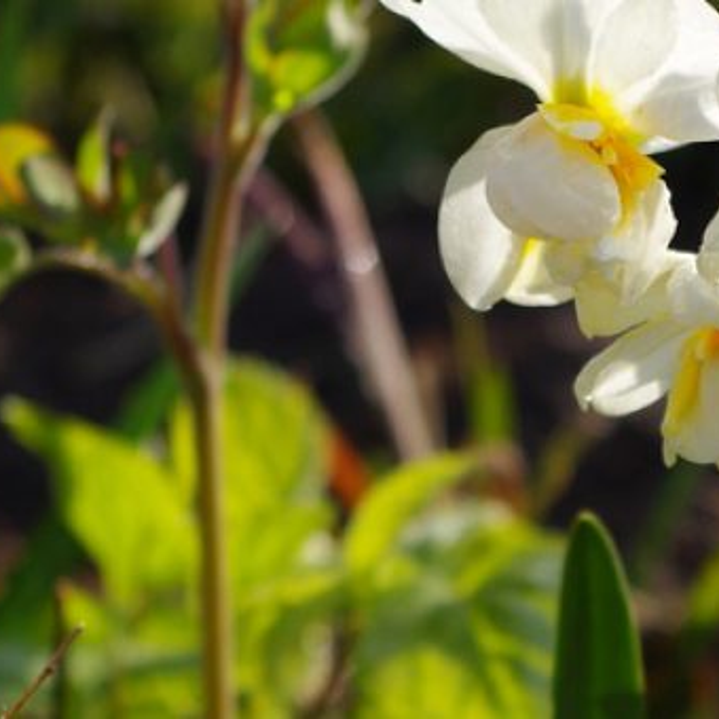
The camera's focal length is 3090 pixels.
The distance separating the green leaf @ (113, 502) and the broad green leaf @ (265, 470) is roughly 2.8 centimetres.
